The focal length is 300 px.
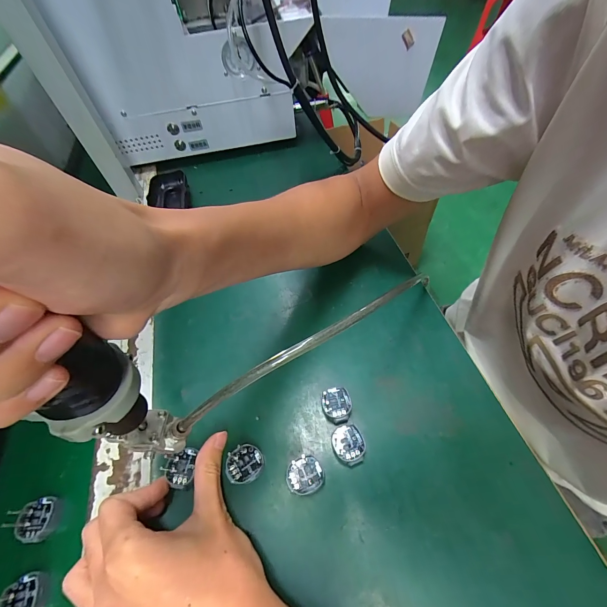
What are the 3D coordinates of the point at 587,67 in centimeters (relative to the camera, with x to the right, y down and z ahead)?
(14.9, -12.4, 15.7)

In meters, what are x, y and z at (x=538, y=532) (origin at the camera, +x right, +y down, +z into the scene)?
(0.160, 0.156, 0.205)

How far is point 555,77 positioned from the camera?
16.9 centimetres

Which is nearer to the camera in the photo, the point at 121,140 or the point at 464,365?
the point at 464,365

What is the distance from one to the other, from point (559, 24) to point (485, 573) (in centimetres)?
32.2

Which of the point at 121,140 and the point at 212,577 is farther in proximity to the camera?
the point at 121,140

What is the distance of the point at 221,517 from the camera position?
202 millimetres

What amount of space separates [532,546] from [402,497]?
0.277 ft

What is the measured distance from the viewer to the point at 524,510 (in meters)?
0.211

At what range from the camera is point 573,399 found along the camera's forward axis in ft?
0.802

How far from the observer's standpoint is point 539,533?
0.205 m

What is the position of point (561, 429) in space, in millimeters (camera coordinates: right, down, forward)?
(274, 134, 320)

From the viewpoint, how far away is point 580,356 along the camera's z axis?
0.229 metres

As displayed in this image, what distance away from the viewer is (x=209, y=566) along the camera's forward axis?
0.565 feet

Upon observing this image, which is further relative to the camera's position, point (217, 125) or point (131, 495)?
point (217, 125)

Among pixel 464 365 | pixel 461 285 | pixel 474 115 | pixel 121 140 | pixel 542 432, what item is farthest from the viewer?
pixel 461 285

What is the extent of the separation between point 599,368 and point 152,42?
60.7 centimetres

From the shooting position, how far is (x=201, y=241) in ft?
0.419

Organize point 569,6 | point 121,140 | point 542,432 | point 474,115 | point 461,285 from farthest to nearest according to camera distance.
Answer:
1. point 461,285
2. point 121,140
3. point 542,432
4. point 474,115
5. point 569,6

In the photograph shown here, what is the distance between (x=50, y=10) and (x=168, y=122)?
15.6 cm

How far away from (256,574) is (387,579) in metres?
0.087

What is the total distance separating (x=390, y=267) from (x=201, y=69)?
41.5 cm

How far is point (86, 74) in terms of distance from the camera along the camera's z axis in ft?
1.413
